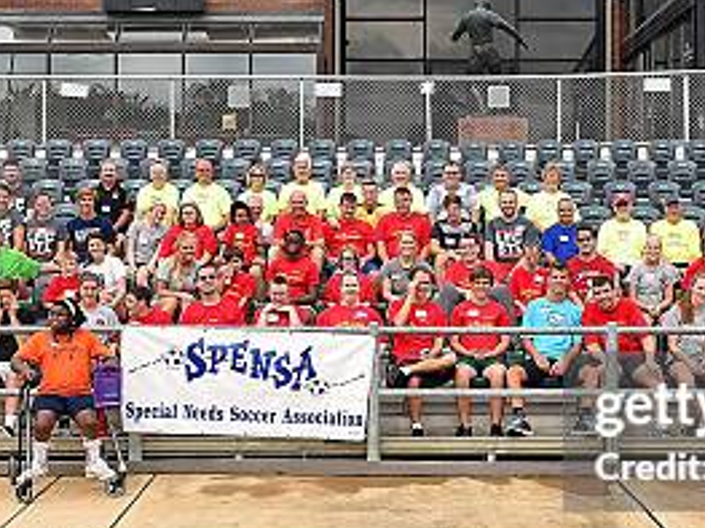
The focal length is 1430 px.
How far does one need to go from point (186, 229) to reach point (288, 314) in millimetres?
2811

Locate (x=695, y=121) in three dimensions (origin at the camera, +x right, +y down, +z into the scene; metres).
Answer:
(5.16, -2.14, 21.31)

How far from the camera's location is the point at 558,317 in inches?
484

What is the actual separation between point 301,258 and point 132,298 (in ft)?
5.77

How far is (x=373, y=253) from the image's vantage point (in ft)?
48.6

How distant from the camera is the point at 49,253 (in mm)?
15837

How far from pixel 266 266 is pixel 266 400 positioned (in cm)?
269

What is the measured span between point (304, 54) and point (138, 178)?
9053 mm

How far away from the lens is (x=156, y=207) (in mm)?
15201

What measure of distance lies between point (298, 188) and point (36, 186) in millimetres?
4381

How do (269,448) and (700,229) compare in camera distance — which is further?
(700,229)

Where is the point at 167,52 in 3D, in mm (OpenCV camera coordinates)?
(-3683, -4223, 28749)

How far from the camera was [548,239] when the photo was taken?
1499 centimetres

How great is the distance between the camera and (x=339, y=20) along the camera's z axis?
30.1 m

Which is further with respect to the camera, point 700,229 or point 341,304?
point 700,229

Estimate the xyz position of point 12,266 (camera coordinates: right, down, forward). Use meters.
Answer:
(-3.34, 0.03, 14.21)

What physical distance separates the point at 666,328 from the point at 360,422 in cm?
255

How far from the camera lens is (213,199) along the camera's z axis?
16.4m

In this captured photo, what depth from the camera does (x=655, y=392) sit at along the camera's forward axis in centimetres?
1104

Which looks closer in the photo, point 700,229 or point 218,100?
point 700,229

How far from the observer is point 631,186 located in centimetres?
1876

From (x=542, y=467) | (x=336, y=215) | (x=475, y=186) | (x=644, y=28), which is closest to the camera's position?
(x=542, y=467)

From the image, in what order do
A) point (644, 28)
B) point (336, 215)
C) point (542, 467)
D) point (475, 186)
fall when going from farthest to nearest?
point (644, 28) > point (475, 186) > point (336, 215) > point (542, 467)
